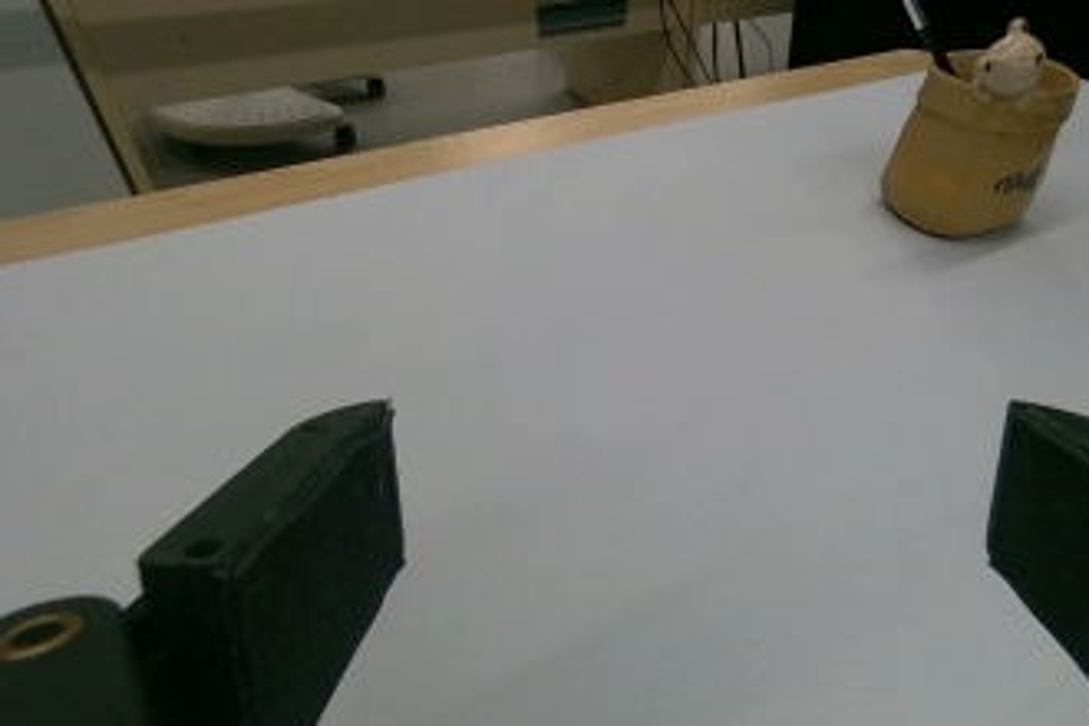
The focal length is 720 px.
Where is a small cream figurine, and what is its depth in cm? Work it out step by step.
Pixel: (1011, 61)
Endpoints: (991, 50), (1033, 86)
Size in pixels = sqrt((1033 - 991)^2 + (86 - 50)^2) = 55 px
Physical size ≈ 2.6 cm
Depth = focal length * physical size / size in pixels = 720 * 2.6 / 55 = 34.0 cm
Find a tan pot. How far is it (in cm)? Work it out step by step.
Pixel: (968, 163)
Endpoints: (913, 113), (1043, 170)
Size in pixels = sqrt((1043 - 913)^2 + (170 - 113)^2) = 142 px
Physical size ≈ 7.3 cm
Depth = focal length * physical size / size in pixels = 720 * 7.3 / 142 = 37.0 cm
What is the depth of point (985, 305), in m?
0.345
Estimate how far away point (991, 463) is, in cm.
26.7
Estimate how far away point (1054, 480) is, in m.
0.085
